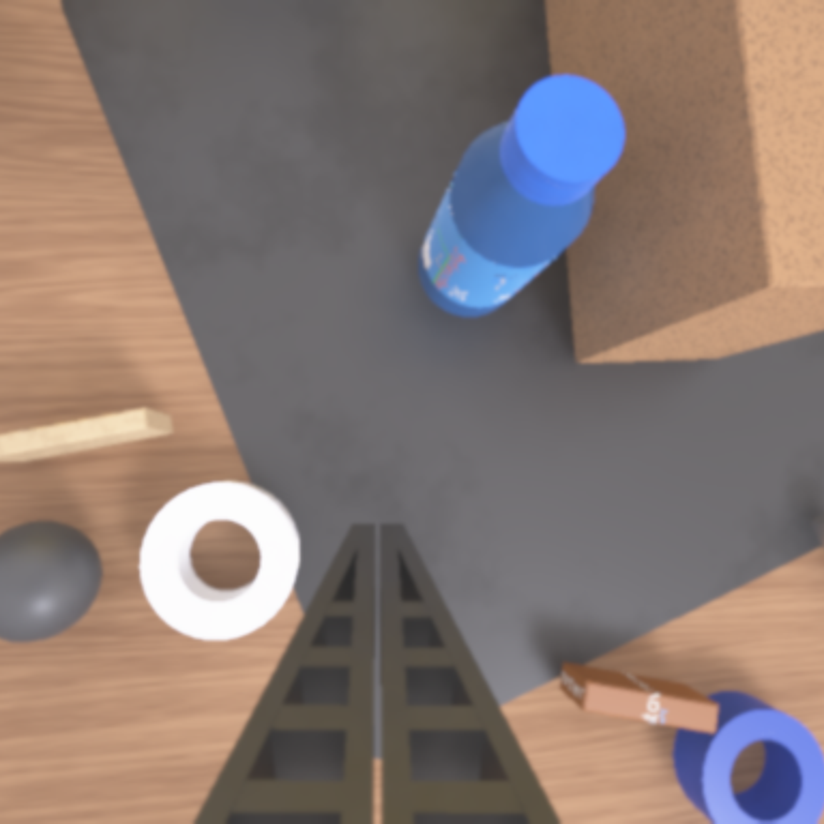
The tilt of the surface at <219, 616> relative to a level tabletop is 0°.
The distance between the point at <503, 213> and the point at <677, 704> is 0.201 metres.
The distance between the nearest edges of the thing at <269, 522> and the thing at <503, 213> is 0.111 metres.
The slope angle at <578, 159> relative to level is 0°.
